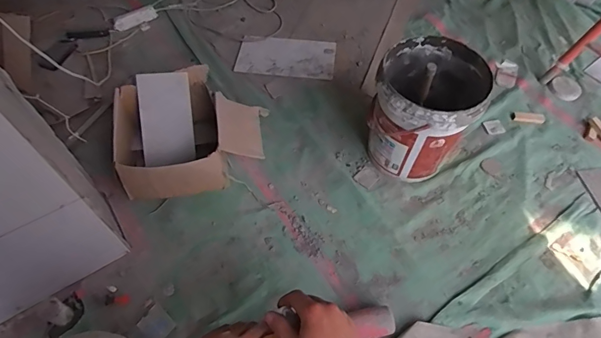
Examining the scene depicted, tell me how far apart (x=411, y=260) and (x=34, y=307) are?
3.486 ft

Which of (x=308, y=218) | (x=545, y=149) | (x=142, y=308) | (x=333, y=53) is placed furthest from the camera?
(x=333, y=53)

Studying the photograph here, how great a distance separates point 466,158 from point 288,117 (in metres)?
0.64

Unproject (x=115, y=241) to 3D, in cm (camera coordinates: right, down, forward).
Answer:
(-50.4, 19.6, 105.3)

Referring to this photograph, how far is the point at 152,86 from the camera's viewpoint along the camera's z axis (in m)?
1.26

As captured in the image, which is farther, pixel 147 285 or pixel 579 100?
pixel 579 100

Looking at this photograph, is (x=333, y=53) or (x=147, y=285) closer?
(x=147, y=285)

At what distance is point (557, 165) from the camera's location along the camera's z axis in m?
1.33

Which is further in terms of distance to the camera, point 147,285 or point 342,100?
point 342,100

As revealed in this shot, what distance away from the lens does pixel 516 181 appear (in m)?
1.29

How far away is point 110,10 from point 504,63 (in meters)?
1.77

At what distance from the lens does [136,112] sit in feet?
4.15

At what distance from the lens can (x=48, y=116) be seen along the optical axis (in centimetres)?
136.4

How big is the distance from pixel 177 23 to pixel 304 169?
941 millimetres

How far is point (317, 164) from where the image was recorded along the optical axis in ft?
4.29

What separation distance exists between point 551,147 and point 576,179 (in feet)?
0.45

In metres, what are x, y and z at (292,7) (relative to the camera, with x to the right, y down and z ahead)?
(-0.037, -0.737, 1.761)

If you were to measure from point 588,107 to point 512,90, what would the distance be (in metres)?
0.28

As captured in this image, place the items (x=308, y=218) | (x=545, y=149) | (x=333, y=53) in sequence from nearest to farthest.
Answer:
(x=308, y=218) < (x=545, y=149) < (x=333, y=53)

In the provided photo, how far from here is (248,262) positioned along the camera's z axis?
44.24 inches

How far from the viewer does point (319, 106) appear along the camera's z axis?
146.6 cm

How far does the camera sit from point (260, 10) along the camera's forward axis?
69.44 inches

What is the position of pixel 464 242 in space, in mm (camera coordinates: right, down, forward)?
(493, 220, 1165)
